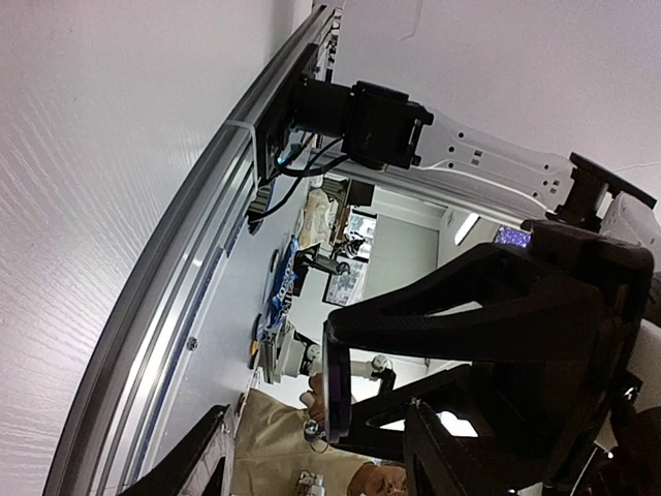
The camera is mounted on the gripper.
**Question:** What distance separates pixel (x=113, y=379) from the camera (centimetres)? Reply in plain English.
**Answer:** The range from the camera to pixel (x=113, y=379) is 16.4 centimetres.

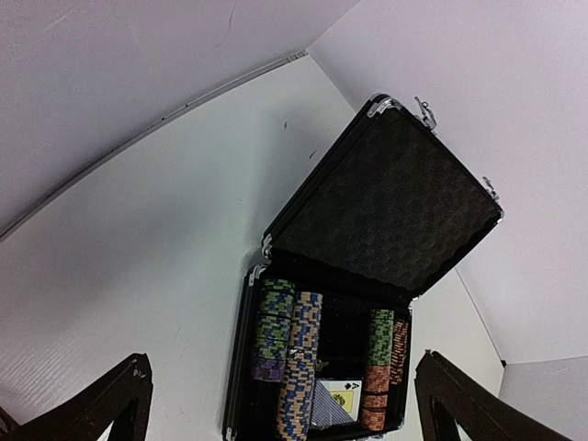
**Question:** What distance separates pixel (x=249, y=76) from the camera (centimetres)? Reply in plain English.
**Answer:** The range from the camera to pixel (x=249, y=76) is 45.2 centimetres.

